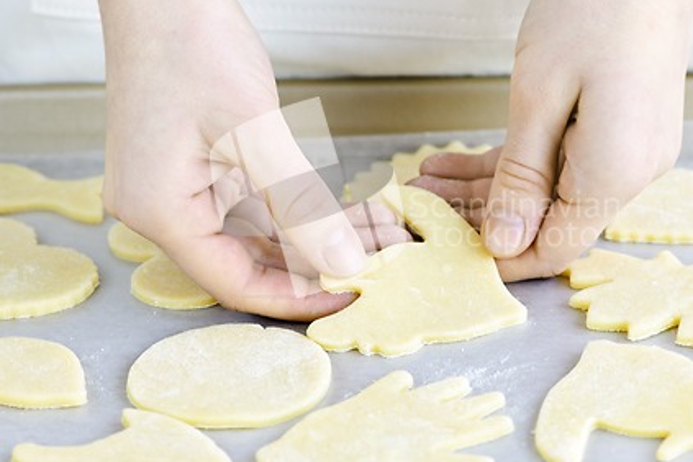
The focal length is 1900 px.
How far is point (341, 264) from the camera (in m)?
0.690
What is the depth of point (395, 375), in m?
0.660
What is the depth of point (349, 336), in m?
0.685
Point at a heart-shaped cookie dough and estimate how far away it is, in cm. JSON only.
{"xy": [687, 213], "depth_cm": 78.4}
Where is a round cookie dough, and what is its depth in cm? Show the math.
Location: (231, 375)
Endpoints: (128, 380), (330, 372)
Span in the image = √((330 − 128)² + (380 − 372)²) = 202 px
Physical span ≈ 7.0 cm
Distance = focal length × physical span ÷ span in the image = 1900 × 7.0 ÷ 202 = 65.8 cm
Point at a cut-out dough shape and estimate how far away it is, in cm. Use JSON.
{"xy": [384, 438], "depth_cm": 62.7}
